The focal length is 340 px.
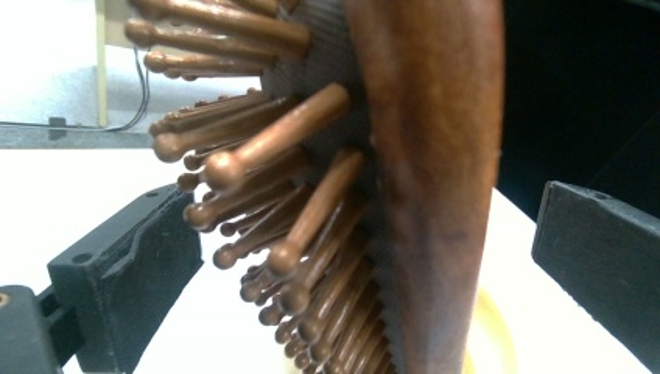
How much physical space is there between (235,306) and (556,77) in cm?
106.5

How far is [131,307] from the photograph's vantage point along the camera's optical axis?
0.209 feet

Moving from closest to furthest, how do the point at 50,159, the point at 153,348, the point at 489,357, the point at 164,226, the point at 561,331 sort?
the point at 164,226, the point at 489,357, the point at 153,348, the point at 50,159, the point at 561,331

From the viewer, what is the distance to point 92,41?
1.82 meters

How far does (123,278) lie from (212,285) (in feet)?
0.57

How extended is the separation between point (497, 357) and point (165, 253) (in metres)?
0.13

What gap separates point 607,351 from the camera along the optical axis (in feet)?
1.01

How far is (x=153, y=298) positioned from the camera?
7.1 centimetres

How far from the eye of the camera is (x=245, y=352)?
196mm

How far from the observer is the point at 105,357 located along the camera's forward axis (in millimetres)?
59

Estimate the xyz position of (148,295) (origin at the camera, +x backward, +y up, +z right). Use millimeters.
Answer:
(-69, -22, -37)

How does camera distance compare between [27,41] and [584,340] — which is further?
[27,41]

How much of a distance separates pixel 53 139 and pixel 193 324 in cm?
136.5

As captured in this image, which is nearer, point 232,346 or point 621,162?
point 232,346

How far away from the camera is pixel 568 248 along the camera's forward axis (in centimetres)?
8.5

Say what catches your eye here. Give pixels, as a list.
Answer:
- wooden hairbrush (421, 187)

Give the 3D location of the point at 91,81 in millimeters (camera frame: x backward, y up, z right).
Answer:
(-1532, 482, -1093)

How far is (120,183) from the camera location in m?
0.27
